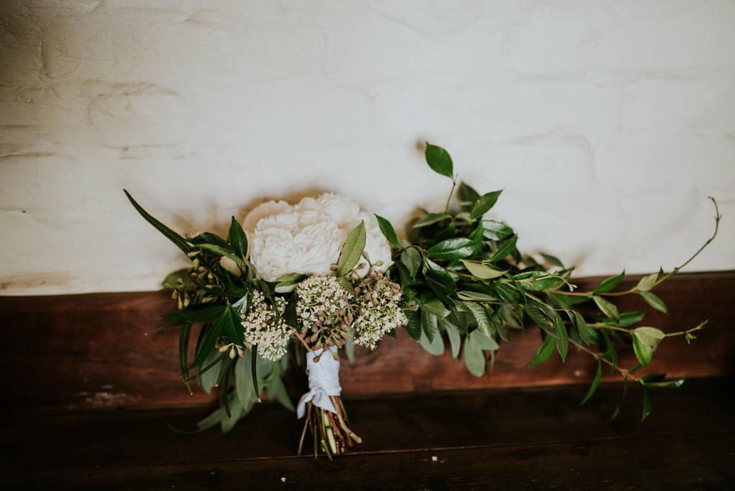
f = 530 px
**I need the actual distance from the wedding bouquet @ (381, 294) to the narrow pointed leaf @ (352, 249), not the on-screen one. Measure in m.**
About 0.055 meters

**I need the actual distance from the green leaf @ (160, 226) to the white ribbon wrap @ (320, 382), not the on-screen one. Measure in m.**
About 0.255 meters

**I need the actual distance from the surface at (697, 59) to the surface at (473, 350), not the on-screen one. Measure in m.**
About 0.451 meters

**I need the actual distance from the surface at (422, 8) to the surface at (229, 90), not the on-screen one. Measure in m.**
About 0.239 meters

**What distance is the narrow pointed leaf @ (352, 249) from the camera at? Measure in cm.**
About 53.2 centimeters

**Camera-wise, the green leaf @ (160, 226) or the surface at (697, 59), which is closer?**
The green leaf @ (160, 226)

